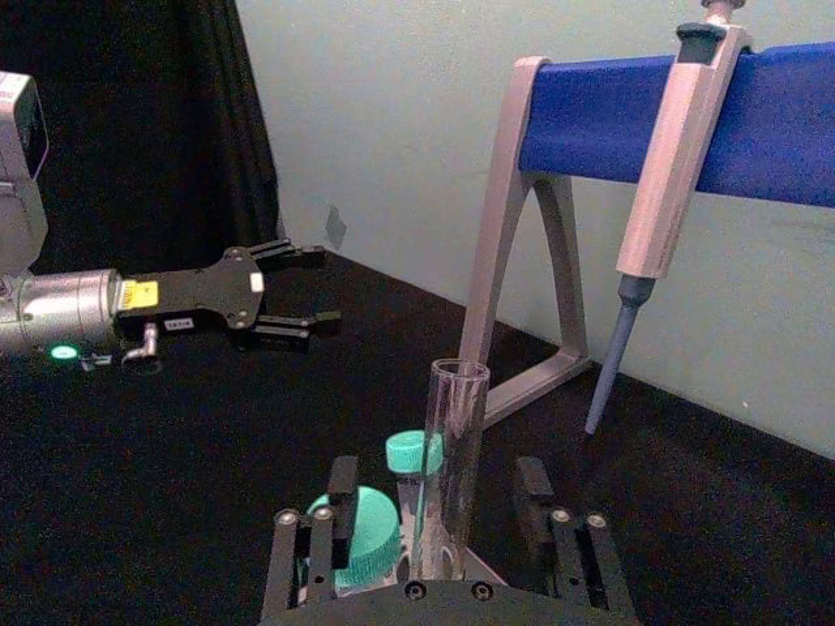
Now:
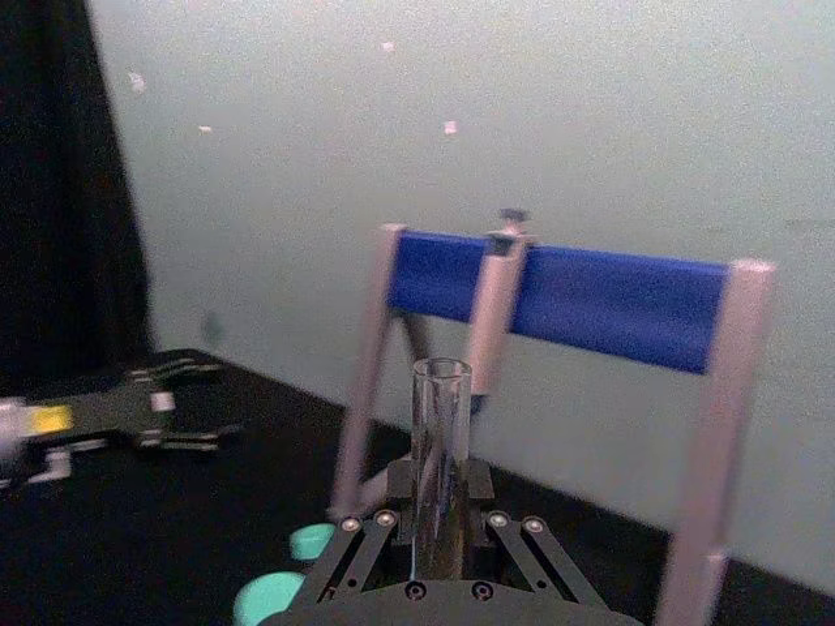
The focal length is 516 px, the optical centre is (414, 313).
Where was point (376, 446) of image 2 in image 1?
[497, 351]
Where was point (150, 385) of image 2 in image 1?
[244, 264]
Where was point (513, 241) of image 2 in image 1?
[719, 37]
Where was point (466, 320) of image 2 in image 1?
[632, 178]
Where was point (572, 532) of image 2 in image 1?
[757, 478]
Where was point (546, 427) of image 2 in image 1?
[727, 340]
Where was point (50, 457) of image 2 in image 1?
[145, 334]
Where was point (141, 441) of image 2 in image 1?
[230, 323]
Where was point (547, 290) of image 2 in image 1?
[770, 119]
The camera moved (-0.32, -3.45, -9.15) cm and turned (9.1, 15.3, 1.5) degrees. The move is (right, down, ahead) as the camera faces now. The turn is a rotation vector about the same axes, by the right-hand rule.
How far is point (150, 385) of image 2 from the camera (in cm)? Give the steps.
Same point in image 1: (244, 264)
Lens distortion: small
With the camera's turn undone = (244, 264) rotated by (-9.1, -15.3, -1.5) degrees = (72, 353)
Disparity in x = 72 - 150 = -78 px
Pixels from centre = 72 - 414 = -342 px
Depth = (focal length * move right - pixels from centre * move ahead) / disparity = (516 * (-0.32) - (-342) * (-9.15)) / (-78) = (-165.12 - 3129.3) / (-78) = -3294.42 / (-78) = 42.2 cm
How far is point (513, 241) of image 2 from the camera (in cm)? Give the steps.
Same point in image 1: (719, 37)
Lens distortion: small
With the camera's turn undone = (719, 37) rotated by (-9.1, -15.3, -1.5) degrees = (537, 152)
Disparity in y = 152 - 241 = -89 px
Pixels from centre = 152 - 313 = -161 px
Depth = (focal length * move down - pixels from centre * move ahead) / disparity = (516 * (-3.45) - (-161) * (-9.15)) / (-89) = (-1780.2 - 1473.15) / (-89) = -3253.35 / (-89) = 36.6 cm
